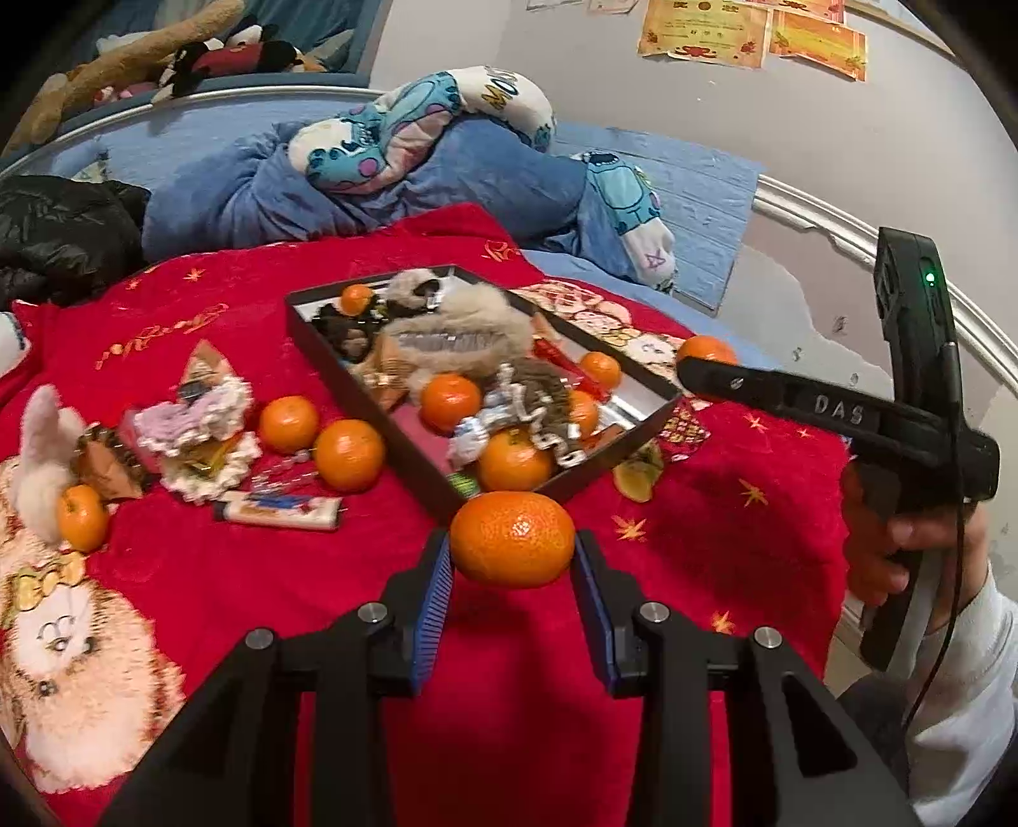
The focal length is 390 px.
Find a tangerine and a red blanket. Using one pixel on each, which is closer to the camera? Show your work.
Tangerine: at (507, 538), depth ≈ 10.2 cm
Red blanket: at (514, 736), depth ≈ 12.2 cm
Depths: 10.2 < 12.2
Closer to the camera: tangerine
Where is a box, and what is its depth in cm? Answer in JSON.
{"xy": [641, 403], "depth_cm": 31.9}
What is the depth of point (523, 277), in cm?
54.3
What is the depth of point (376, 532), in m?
0.184
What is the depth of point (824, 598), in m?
0.187
